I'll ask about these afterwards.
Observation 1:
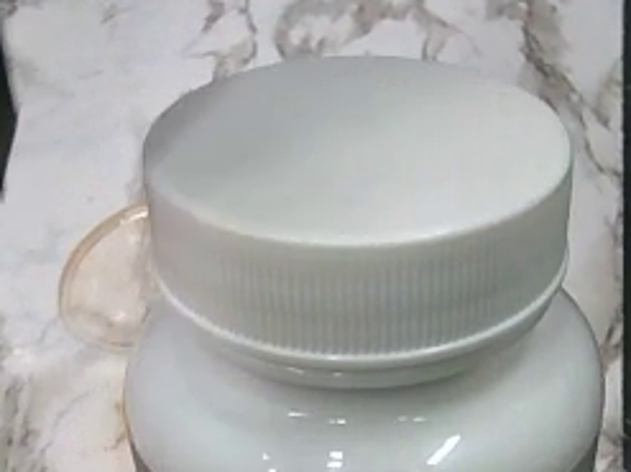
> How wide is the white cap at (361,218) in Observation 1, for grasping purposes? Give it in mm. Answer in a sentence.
The real width of the white cap at (361,218) in Observation 1 is roughly 35 millimeters.
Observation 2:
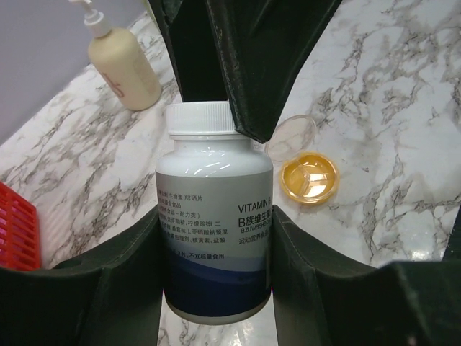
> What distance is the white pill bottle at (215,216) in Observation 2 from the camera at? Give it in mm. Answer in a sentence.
The camera sees the white pill bottle at (215,216) in Observation 2 at a depth of 101 millimeters.
